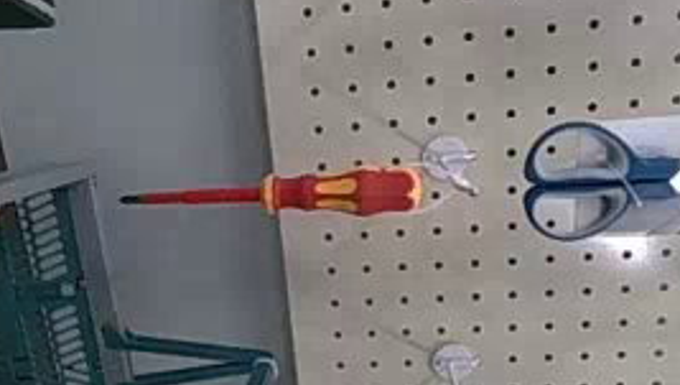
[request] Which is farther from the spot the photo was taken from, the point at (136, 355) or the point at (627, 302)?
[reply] the point at (136, 355)
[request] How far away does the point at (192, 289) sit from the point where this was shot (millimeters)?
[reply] approximately 512 mm
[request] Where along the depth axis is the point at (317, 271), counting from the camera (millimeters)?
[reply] approximately 459 mm
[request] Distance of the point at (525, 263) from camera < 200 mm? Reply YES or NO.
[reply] NO
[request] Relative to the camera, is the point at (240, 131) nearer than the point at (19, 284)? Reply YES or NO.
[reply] NO
